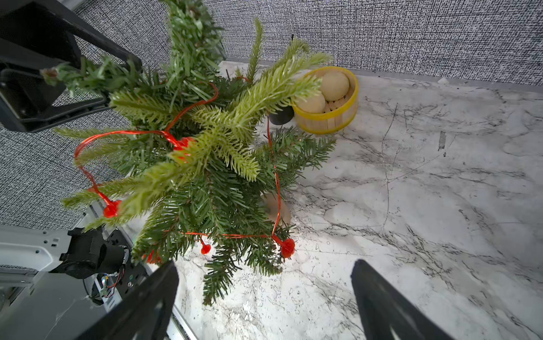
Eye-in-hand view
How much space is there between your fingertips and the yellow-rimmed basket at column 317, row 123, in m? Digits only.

0.417

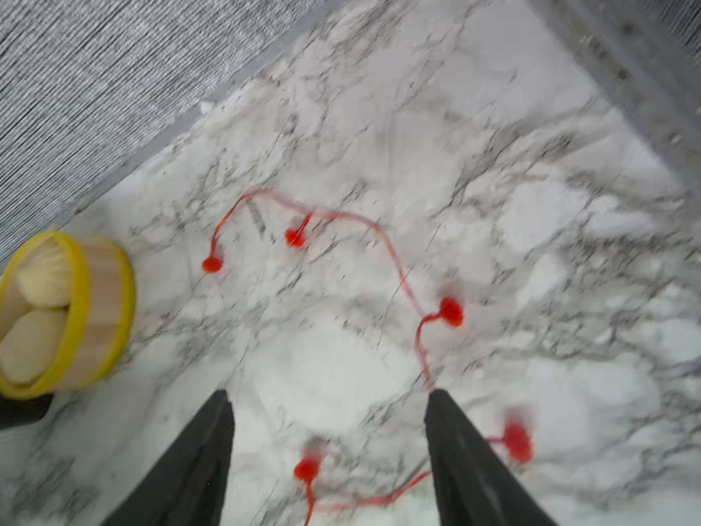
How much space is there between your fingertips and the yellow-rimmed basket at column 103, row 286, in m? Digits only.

0.364

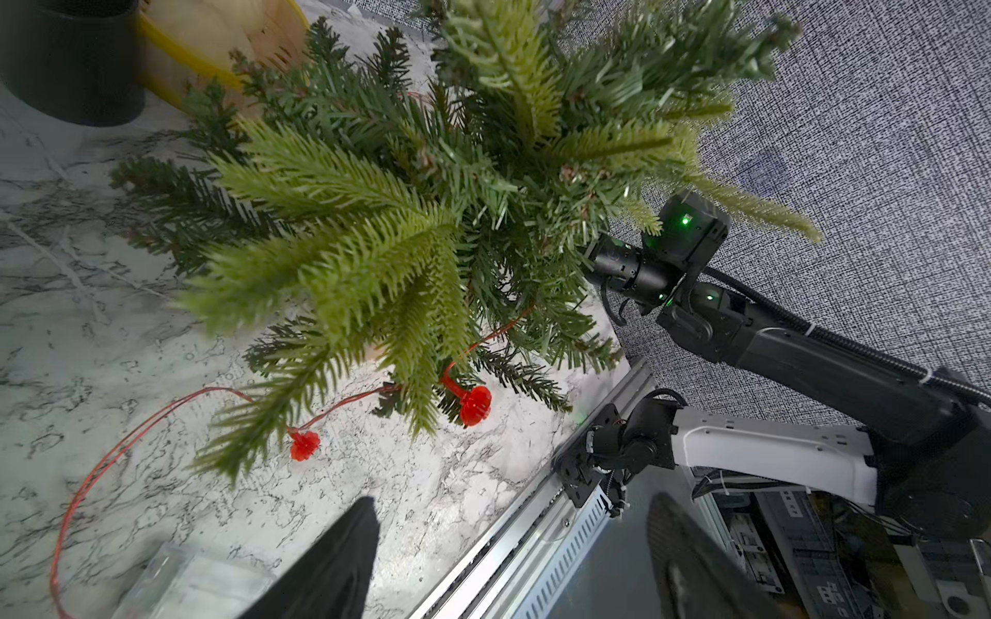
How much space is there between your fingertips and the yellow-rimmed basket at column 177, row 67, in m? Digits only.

0.427

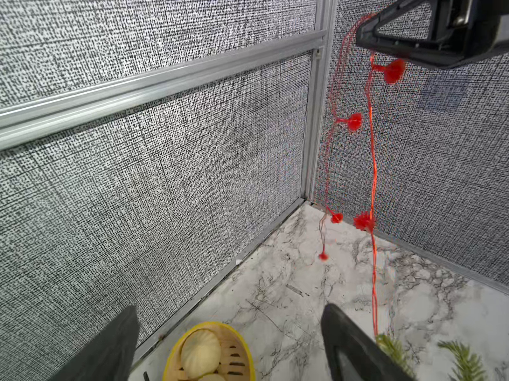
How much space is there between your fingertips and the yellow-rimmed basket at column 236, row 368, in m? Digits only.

0.394

